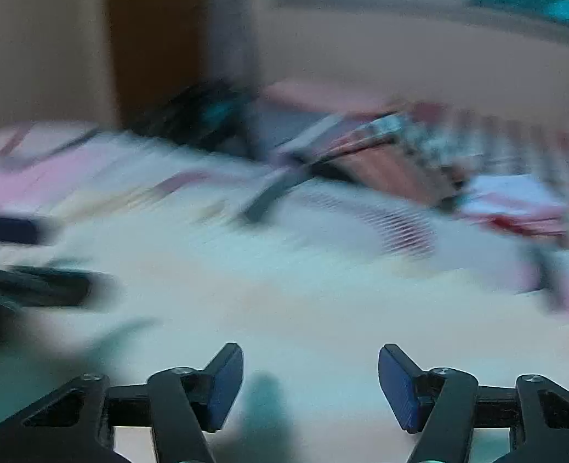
What is the true 3D distance from the spot at pixel (160, 321) to the spot at pixel (225, 195)? Use inches. Number only.
5.9

Taking depth into account, what's the distance between the spot at pixel (290, 244) and the spot at pixel (292, 101)? Use inches. Number only.
54.0

Looking at this photo, what's the depth of the spot at pixel (148, 294)? Use inches. Number only.
9.3

The spot at pixel (160, 321) and the spot at pixel (456, 214): which one is nearer to the camera?
spot at pixel (160, 321)

What is the depth value of the spot at pixel (148, 12)? Use inches. Number only.
77.2

I'd like the distance from the camera to the spot at pixel (225, 195). Use inches. Number only.
13.5

dist the spot at pixel (148, 12) to the spot at pixel (148, 294)? Use inches. Number only.
88.2

